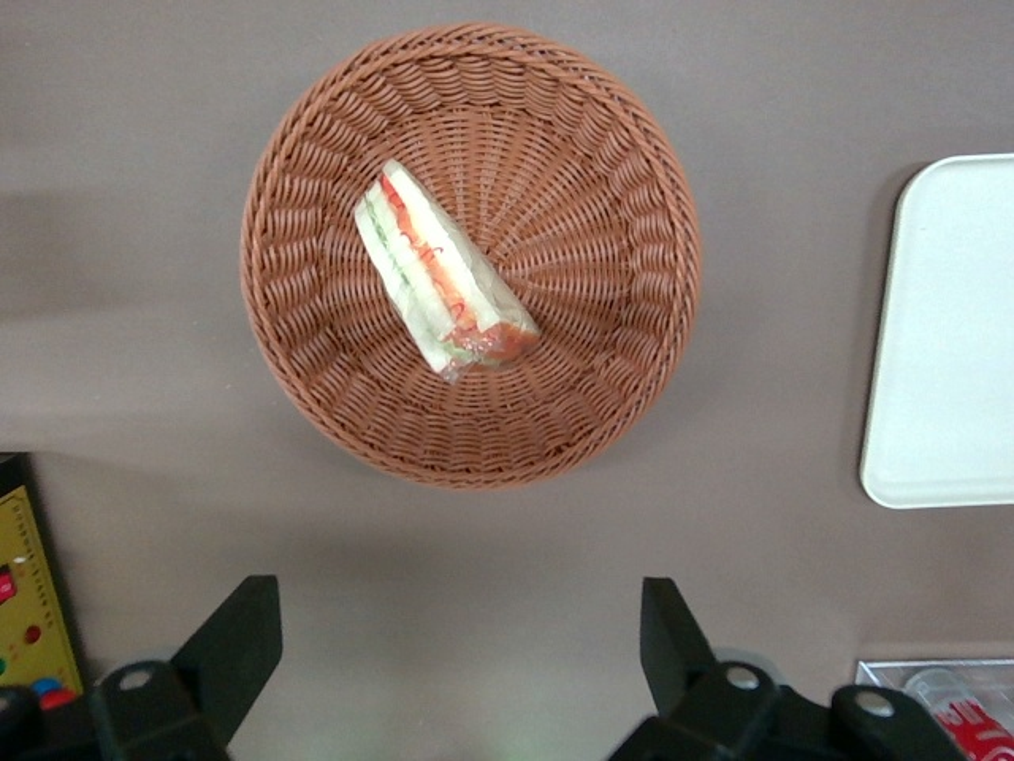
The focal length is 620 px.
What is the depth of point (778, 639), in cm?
54.0
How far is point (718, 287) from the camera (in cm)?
44.6
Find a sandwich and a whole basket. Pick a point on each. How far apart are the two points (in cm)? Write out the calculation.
Sandwich: pixel (441, 270), depth: about 34.1 cm
Whole basket: pixel (469, 254), depth: about 34.5 cm
Gap in the image plane: about 1.8 cm
Depth gap = 34.5 - 34.1 = 0.4 cm
Total distance = sqrt(gap in the image plane^2 + depth gap^2) = sqrt(1.8^2 + 0.4^2) = 1.8 cm
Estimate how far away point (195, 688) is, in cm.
11.1
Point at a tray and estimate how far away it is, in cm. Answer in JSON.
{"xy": [948, 333], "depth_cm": 45.5}
